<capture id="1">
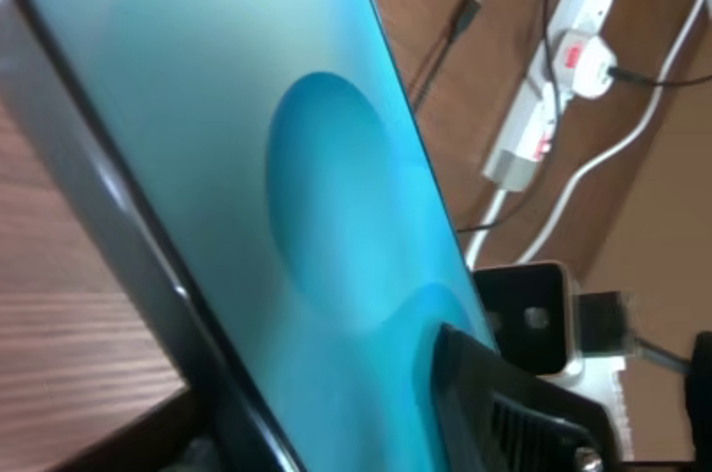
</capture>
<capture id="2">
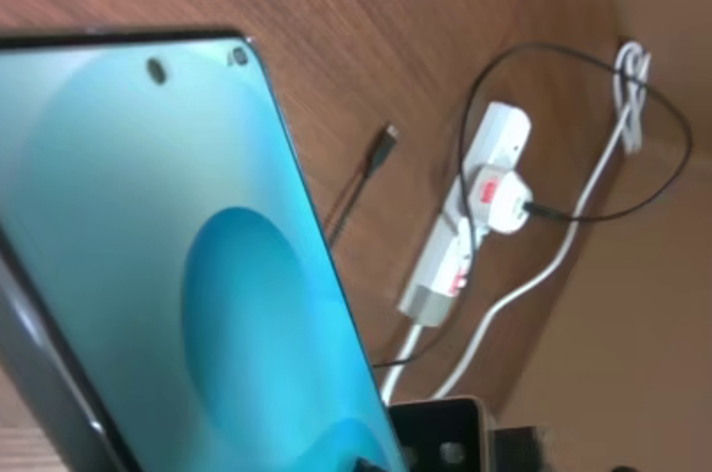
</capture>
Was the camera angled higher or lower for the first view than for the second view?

lower

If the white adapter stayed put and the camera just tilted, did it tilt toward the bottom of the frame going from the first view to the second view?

no

